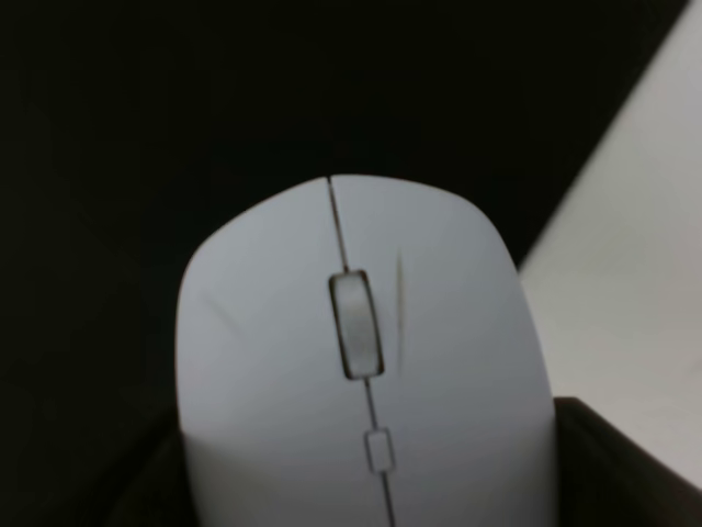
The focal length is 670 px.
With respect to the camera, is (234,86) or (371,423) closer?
(371,423)

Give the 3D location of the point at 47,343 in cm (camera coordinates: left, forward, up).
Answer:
(10.3, 22.7, -2.6)

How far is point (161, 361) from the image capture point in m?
0.231

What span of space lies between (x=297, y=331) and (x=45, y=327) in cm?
16.0

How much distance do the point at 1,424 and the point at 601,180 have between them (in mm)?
223

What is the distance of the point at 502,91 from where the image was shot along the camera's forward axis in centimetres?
21.7

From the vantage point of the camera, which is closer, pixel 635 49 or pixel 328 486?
pixel 328 486

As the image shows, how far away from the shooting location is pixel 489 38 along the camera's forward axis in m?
0.212

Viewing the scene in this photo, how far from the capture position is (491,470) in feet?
0.319

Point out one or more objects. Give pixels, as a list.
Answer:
- mouse [362,373]

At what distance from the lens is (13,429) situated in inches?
9.28

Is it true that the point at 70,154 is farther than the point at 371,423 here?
Yes

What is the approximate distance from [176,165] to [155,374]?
7.3 centimetres

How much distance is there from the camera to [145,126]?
0.210 meters

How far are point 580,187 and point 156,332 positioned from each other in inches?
5.99

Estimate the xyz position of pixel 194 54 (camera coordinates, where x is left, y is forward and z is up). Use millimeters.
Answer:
(48, 205, 64)

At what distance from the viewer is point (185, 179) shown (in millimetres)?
215

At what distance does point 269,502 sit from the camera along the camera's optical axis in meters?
0.095
